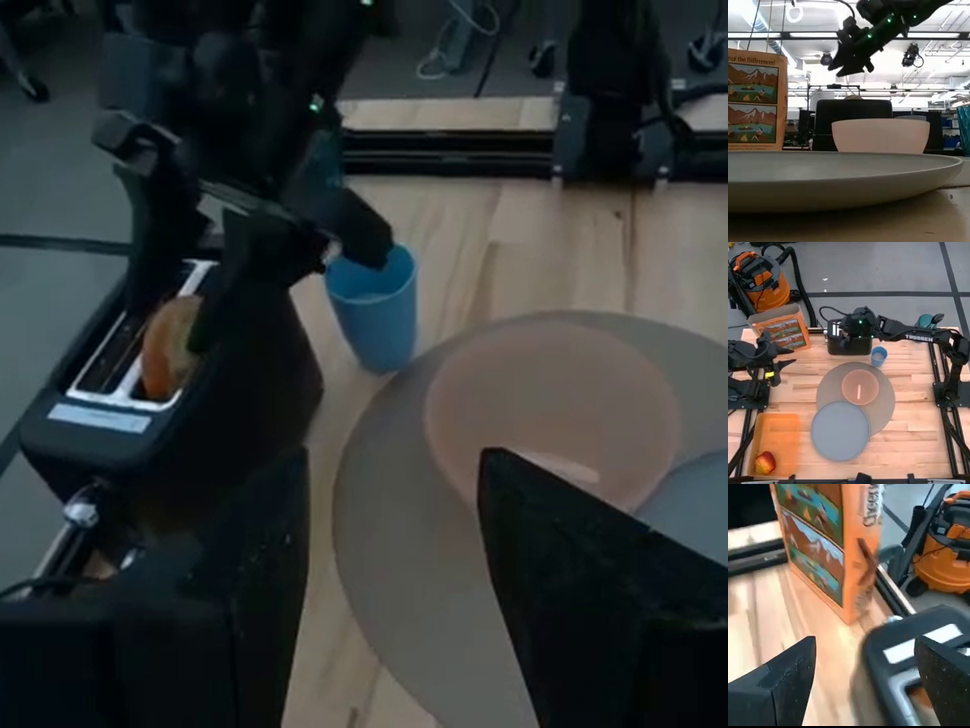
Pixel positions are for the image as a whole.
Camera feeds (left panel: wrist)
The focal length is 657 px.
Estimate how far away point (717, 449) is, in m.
0.492
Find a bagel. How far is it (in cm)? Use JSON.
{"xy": [171, 346], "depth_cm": 42.7}
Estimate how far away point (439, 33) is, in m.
3.041
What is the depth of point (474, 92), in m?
2.622
